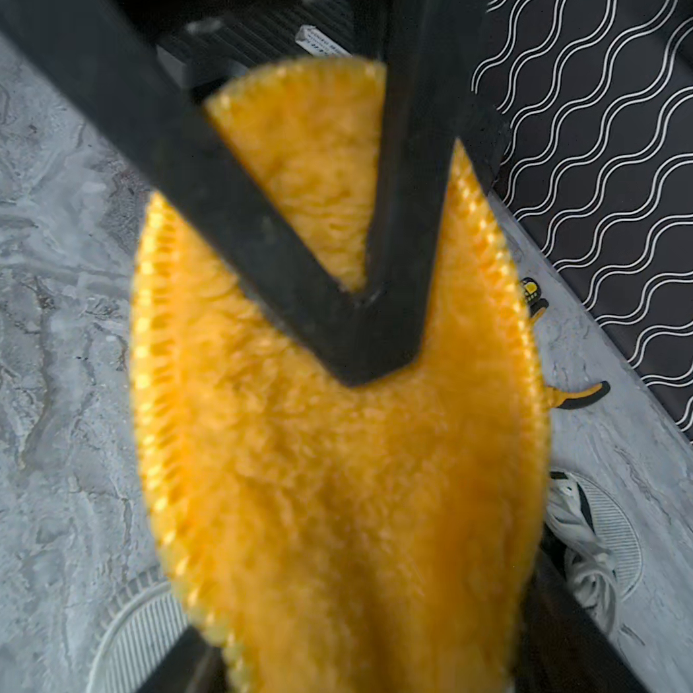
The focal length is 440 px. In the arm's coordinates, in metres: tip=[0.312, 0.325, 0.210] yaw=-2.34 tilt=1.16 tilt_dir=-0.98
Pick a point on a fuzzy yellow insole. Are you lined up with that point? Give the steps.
Fuzzy yellow insole: pixel (342, 476)
Spot straight below the gripper: (397, 567)
Gap right in the picture ≈ -0.023 m
Gap up in the picture ≈ 0.007 m
Picture right, in the arm's axes = (cos(yaw), sin(yaw)) = (cos(-2.34), sin(-2.34)) = (-0.696, -0.718)
Picture up, in the arm's axes = (-sin(yaw), cos(yaw)) = (0.718, -0.696)
Move = gap right × picture right + gap up × picture up = -0.023 × (-0.696, -0.718) + 0.007 × (0.718, -0.696) = (0.021, 0.012) m
Goal = tip + move = (0.312, 0.325) + (0.021, 0.012) = (0.333, 0.337) m
Distance to move = √(0.021² + 0.012²) = 0.024 m
Lined up (within 0.02 m)? 0.024 ≥ 0.02, so no
